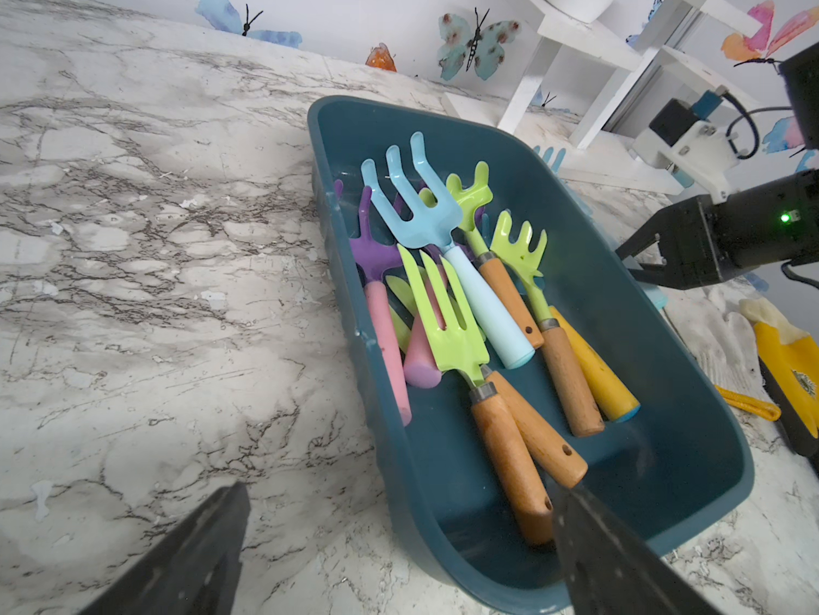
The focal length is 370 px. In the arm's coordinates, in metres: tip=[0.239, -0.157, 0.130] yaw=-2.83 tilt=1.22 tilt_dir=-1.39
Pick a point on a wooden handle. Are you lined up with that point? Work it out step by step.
Wooden handle: at (508, 452)
Spot straight below the gripper: (318, 570)
Error right in the picture ≈ 0.095 m
Error up in the picture ≈ 0.051 m
Picture right, in the arm's axes = (cos(yaw), sin(yaw)) = (cos(-2.83), sin(-2.83)) = (-0.952, -0.307)
Picture up, in the arm's axes = (-sin(yaw), cos(yaw)) = (0.307, -0.952)
Move = error right × picture right + error up × picture up = 0.095 × (-0.952, -0.307) + 0.051 × (0.307, -0.952) = (-0.075, -0.078) m
New position = tip + move = (0.239, -0.157) + (-0.075, -0.078) = (0.164, -0.235) m
Distance to move = √((-0.075)² + (-0.078)²) = 0.108 m
Lined up (within 0.02 m)? 0.108 ≥ 0.02, so no
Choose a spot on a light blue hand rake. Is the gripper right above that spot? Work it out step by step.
Light blue hand rake: at (428, 230)
Spot straight below the gripper: (318, 570)
Error right in the picture ≈ 0.056 m
Error up in the picture ≈ 0.222 m
Picture right, in the arm's axes = (cos(yaw), sin(yaw)) = (cos(-2.83), sin(-2.83)) = (-0.952, -0.307)
Picture up, in the arm's axes = (-sin(yaw), cos(yaw)) = (0.307, -0.952)
Move = error right × picture right + error up × picture up = 0.056 × (-0.952, -0.307) + 0.222 × (0.307, -0.952) = (0.015, -0.229) m
New position = tip + move = (0.239, -0.157) + (0.015, -0.229) = (0.254, -0.386) m
Distance to move = √(0.015² + (-0.229)²) = 0.229 m
Lined up (within 0.02 m)? 0.229 ≥ 0.02, so no
